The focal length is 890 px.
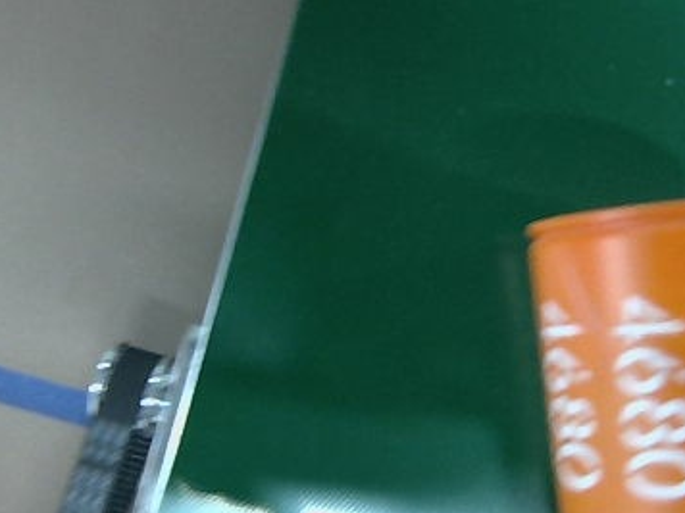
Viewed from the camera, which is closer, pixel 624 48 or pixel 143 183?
pixel 624 48

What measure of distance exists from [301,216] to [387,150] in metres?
0.023

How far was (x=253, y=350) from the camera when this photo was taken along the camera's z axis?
0.191 m

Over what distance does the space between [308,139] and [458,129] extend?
3.1 centimetres

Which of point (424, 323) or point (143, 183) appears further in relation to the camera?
point (143, 183)

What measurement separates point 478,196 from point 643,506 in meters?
0.073

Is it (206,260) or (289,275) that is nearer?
(289,275)

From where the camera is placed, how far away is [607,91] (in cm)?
18.4

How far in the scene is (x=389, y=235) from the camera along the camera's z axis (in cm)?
18.8

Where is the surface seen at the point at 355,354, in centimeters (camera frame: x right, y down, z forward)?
(0.3, 2.1, 18.9)

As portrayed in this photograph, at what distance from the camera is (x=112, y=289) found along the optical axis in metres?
0.265

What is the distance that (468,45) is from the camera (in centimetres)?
18.7

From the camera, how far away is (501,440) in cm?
18.5

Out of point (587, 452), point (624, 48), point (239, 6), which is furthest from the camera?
point (239, 6)

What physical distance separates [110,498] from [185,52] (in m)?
0.124

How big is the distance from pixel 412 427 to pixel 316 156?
61 millimetres

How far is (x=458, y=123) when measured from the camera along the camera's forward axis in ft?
0.614

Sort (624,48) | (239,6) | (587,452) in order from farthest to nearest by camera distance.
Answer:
(239,6) → (624,48) → (587,452)

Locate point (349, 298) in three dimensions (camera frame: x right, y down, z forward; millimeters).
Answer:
(1, 9, 189)

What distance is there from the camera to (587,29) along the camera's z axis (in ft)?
0.605

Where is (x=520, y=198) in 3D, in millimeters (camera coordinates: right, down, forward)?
(37, -12, 186)

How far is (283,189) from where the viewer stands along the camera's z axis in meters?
0.191

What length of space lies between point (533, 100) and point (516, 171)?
15 millimetres
